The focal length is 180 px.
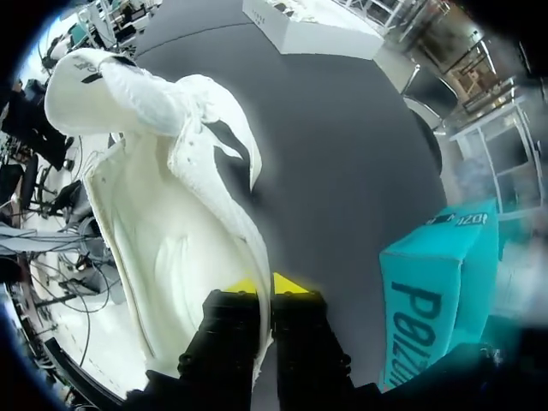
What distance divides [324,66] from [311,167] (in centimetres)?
26.7

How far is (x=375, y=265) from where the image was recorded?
9.73 inches

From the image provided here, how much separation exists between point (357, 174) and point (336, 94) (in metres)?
0.170

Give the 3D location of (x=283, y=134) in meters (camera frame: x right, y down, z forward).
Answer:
(0.025, -0.114, 0.264)

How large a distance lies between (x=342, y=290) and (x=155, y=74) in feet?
1.882

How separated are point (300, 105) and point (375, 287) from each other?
33.5 cm

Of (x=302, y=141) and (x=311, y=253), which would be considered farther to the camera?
(x=302, y=141)

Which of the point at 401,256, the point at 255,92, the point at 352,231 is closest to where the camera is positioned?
the point at 401,256

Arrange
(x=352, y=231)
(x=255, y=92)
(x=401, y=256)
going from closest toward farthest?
(x=401, y=256), (x=352, y=231), (x=255, y=92)

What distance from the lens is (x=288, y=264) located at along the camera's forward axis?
0.239 metres

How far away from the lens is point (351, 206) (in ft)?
0.843

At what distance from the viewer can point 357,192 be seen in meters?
0.261

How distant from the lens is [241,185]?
24.0cm

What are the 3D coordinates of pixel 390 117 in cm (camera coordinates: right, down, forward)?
(26.9, -19.8, 29.5)

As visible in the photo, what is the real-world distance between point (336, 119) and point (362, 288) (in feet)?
0.956

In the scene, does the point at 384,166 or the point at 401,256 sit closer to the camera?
the point at 401,256

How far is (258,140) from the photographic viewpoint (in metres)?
0.259

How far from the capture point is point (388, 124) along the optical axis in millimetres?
291

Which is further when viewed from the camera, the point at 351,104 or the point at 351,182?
the point at 351,104

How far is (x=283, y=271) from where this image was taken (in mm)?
237

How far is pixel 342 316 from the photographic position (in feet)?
0.763

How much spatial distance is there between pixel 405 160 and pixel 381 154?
0.235 feet

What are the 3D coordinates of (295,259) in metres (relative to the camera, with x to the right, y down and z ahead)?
(0.038, 0.072, 0.240)
